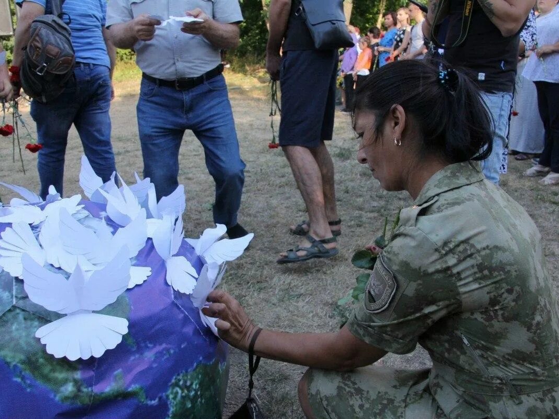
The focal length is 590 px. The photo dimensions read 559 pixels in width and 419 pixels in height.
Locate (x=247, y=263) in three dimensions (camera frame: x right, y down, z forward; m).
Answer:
(-0.20, 0.33, 3.57)

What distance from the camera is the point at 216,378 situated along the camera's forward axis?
1.72 meters

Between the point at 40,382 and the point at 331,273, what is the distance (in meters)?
2.19

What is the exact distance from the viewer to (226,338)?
5.65 ft

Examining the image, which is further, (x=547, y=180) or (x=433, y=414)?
(x=547, y=180)

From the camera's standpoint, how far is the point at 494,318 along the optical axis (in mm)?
1424

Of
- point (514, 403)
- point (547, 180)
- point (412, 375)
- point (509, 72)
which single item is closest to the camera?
point (514, 403)

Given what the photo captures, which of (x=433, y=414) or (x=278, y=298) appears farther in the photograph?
(x=278, y=298)

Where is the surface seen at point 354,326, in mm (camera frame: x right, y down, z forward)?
(196, 306, 1542)

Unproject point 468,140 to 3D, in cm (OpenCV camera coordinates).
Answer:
(48, -18, 150)

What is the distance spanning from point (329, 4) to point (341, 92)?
7741 millimetres

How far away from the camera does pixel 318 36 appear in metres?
3.23

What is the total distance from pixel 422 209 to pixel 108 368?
0.88 m

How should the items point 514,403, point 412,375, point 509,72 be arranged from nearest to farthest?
point 514,403 < point 412,375 < point 509,72

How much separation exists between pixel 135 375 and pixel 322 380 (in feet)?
1.85

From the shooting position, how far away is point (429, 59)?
1.66 metres

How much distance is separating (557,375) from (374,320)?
0.48 meters

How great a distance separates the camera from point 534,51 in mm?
5293

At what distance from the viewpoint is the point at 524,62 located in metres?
6.20

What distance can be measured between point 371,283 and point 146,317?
59cm

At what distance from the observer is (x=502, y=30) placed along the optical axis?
9.74 ft

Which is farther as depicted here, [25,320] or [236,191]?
[236,191]

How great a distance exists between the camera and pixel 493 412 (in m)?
1.48
